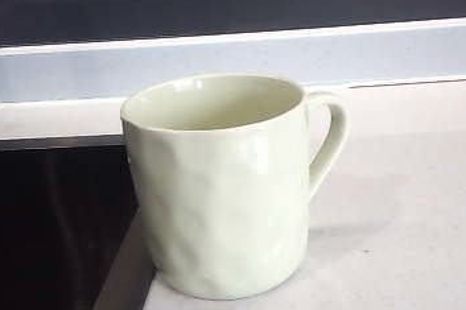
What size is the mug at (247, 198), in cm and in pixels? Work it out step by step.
True size ≈ 11.8 cm
Edges: (225, 74), (265, 291)
Apparent size = √((265 - 225)² + (291 - 74)²) = 221 px
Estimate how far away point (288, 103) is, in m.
0.301
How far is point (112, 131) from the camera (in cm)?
52.2
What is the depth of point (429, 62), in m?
0.574
